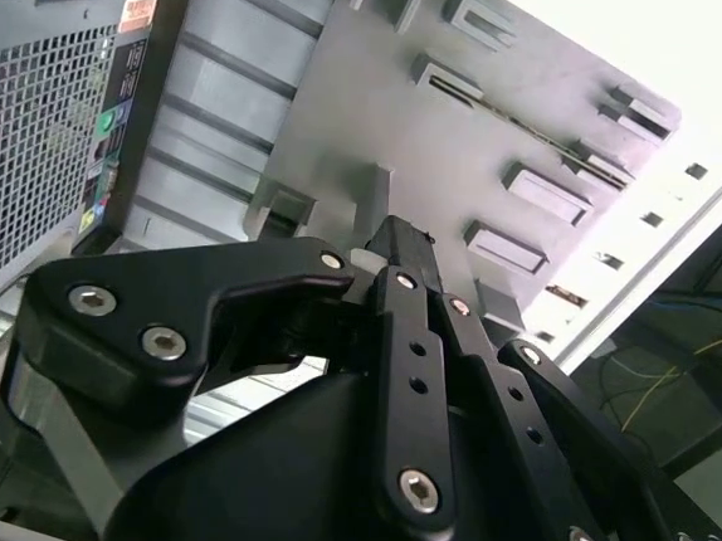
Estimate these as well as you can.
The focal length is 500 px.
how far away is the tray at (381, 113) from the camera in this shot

Somewhere near 31 cm.

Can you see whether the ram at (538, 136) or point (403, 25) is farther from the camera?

The ram at (538, 136) is more distant.

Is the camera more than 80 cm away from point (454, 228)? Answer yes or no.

No.

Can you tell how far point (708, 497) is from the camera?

Around 165 cm.

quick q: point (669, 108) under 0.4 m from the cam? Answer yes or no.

Yes.

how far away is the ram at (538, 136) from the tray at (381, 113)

About 10 cm apart.

